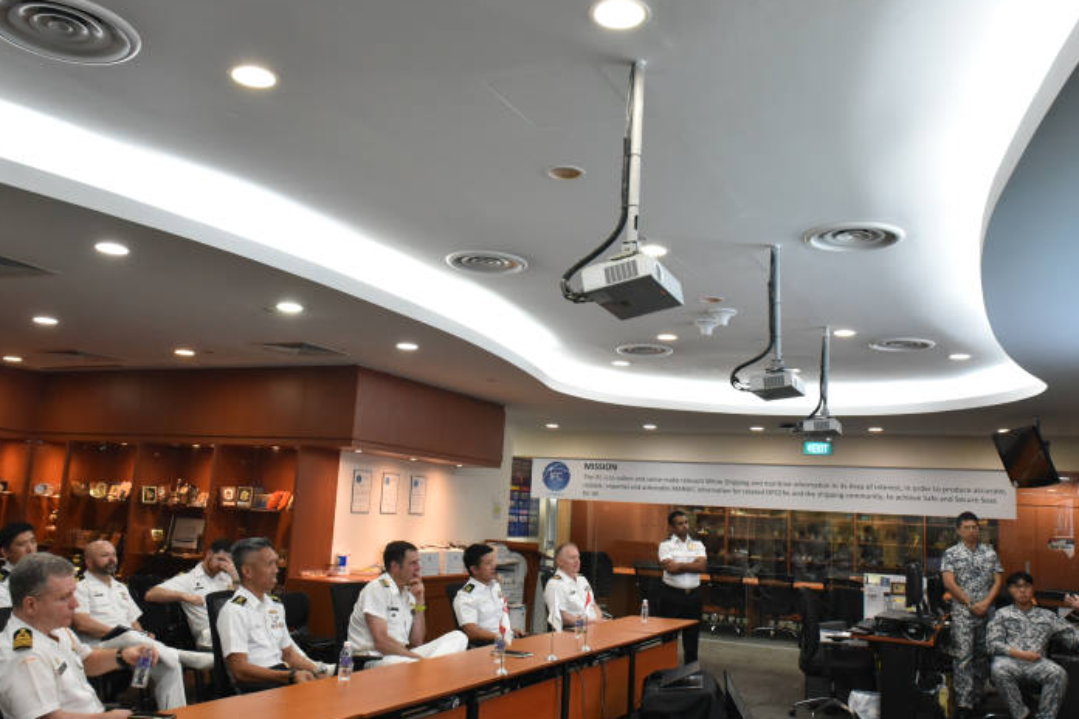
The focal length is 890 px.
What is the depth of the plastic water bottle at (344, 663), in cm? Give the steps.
Edge pixels: (349, 641), (341, 681)
Actual span ≈ 17.6 cm
Apparent span = √((349 - 341)² + (681 - 641)²) = 41 px
Depth = focal length · actual span / apparent span = 890 · 17.6 / 41 = 382.0 cm
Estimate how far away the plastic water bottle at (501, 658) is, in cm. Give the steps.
Edge pixels: (501, 635), (500, 675)
Actual span ≈ 20.9 cm
Apparent span = √((501 - 500)² + (675 - 635)²) = 40 px
Depth = focal length · actual span / apparent span = 890 · 20.9 / 40 = 465.0 cm
